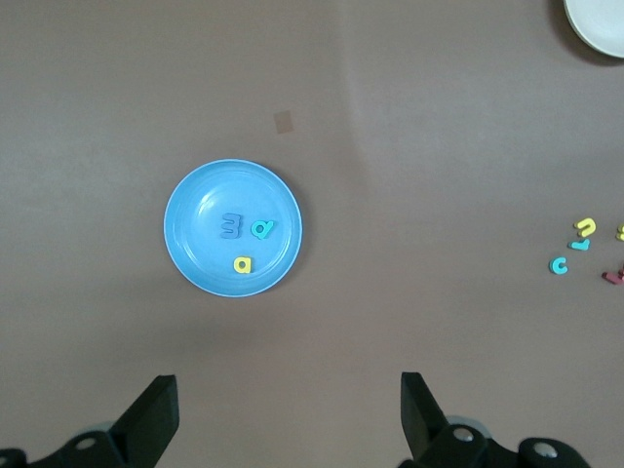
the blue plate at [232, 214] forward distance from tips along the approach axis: 397mm.
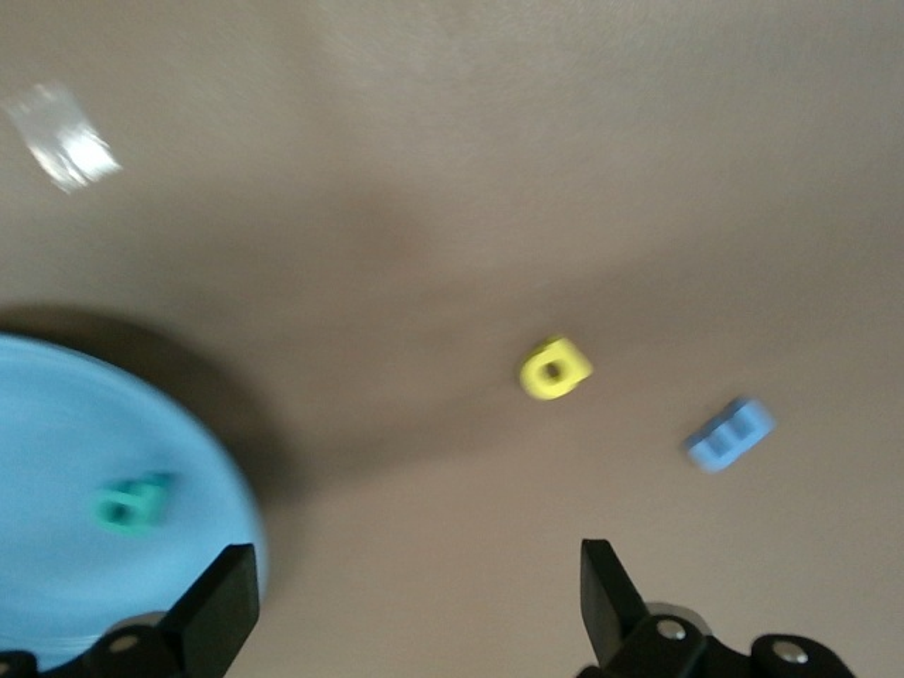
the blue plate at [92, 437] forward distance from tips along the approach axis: 74mm.
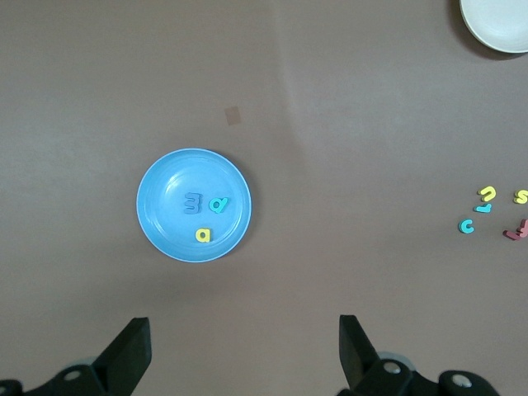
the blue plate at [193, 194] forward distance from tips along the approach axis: 406mm.
